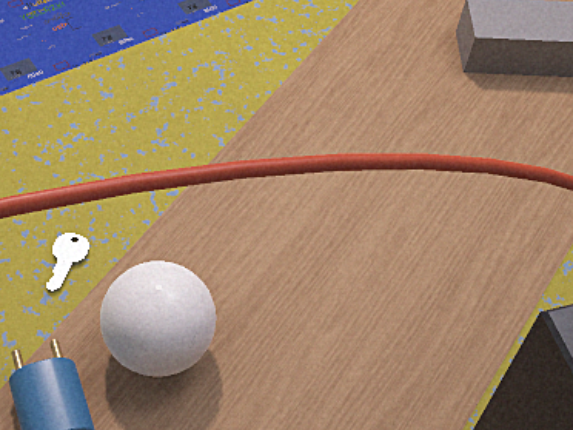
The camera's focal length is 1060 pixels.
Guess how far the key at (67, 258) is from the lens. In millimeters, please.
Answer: ~567 millimeters
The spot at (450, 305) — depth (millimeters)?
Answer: ~578 millimeters
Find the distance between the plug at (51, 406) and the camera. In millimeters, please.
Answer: ~490 millimeters
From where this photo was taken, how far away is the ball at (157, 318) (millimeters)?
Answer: ~493 millimeters
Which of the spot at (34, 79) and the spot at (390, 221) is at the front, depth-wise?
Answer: the spot at (390, 221)
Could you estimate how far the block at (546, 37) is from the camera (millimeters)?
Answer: ~671 millimeters
